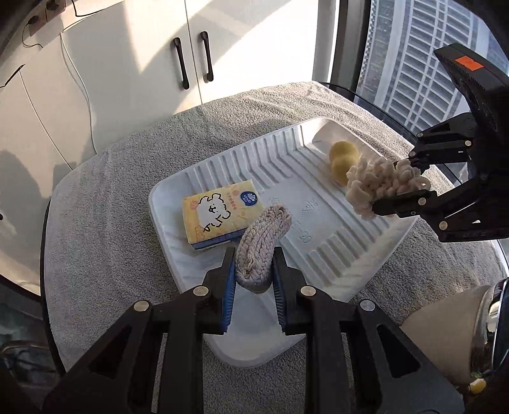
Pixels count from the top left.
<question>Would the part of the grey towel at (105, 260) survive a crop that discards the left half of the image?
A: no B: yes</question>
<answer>A</answer>
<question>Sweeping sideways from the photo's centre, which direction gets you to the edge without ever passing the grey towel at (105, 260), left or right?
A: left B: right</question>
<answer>B</answer>
